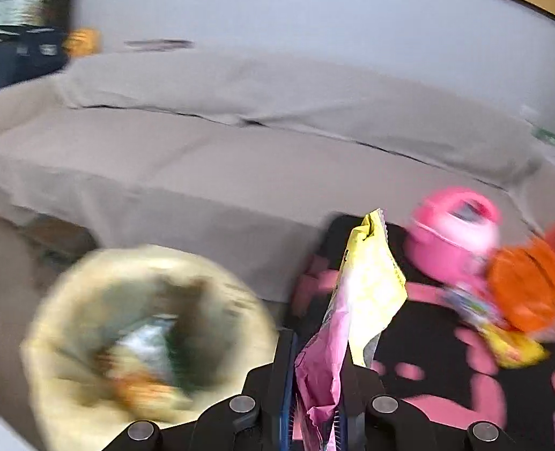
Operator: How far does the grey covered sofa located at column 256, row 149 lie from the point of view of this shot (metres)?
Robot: 0.980 metres.
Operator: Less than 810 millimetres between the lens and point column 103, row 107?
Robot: No.
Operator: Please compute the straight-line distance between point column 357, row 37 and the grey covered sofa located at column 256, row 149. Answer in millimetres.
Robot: 703 millimetres.
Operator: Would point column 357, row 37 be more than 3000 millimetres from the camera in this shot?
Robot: No.
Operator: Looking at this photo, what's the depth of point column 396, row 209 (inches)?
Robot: 28.8 inches.
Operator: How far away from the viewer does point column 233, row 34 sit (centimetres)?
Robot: 133.7 centimetres.
